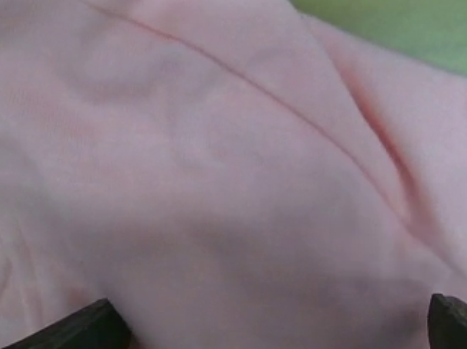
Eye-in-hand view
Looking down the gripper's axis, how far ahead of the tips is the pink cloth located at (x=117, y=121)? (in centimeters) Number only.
2.3

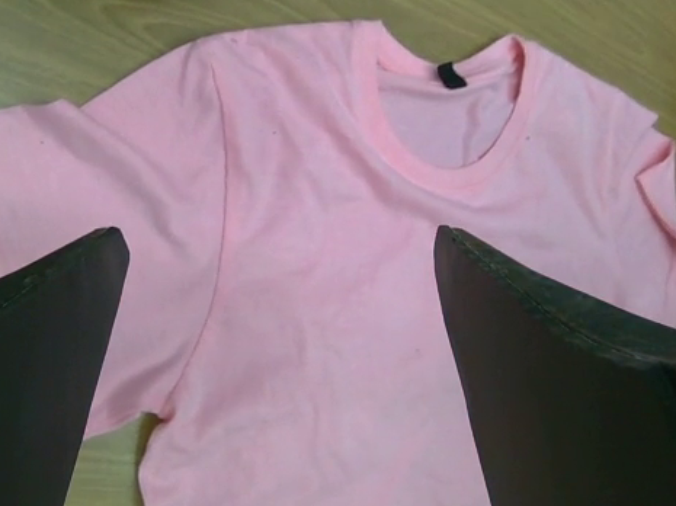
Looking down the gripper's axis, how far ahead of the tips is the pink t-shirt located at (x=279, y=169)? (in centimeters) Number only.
14.1

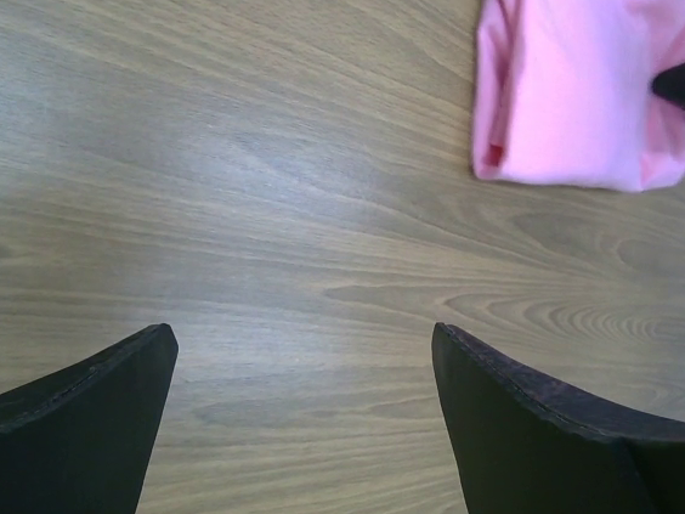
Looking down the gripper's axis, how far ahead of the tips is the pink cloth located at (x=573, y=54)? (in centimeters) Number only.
22.7

